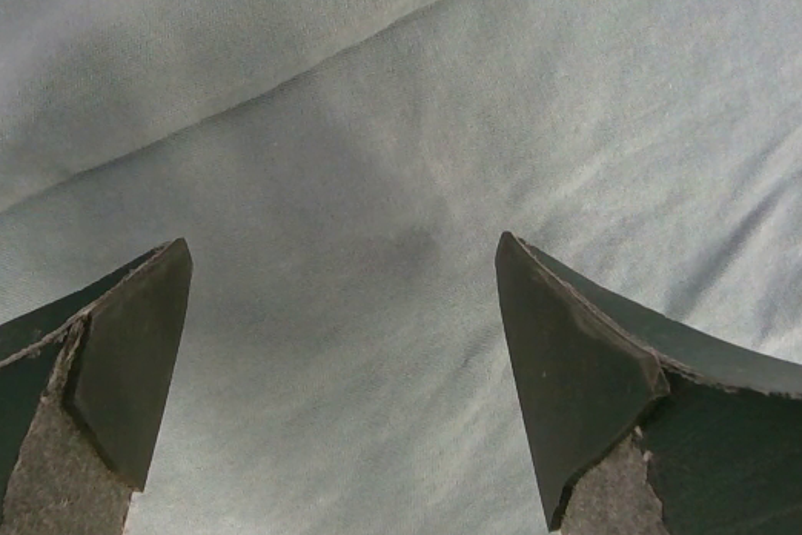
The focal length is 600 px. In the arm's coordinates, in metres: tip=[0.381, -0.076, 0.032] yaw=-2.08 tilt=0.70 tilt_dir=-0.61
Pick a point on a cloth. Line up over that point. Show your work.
Cloth: pixel (332, 46)
Going straight down, the gripper lands at: (334, 232)
Error right in the image ≈ 0.000 m
Error up in the image ≈ 0.050 m
Image right, in the arm's axes = (cos(yaw), sin(yaw)) = (cos(-2.08), sin(-2.08)) = (-0.487, -0.873)
Image up, in the arm's axes = (-sin(yaw), cos(yaw)) = (0.873, -0.487)
Move = error right × image right + error up × image up = 0.000 × (-0.487, -0.873) + 0.050 × (0.873, -0.487) = (0.044, -0.024) m
New position = tip + move = (0.381, -0.076) + (0.044, -0.024) = (0.425, -0.100) m
Length of the move = √(0.044² + (-0.024)²) = 0.050 m
Lined up already (within 0.02 m)? 0.050 ≥ 0.02, so no
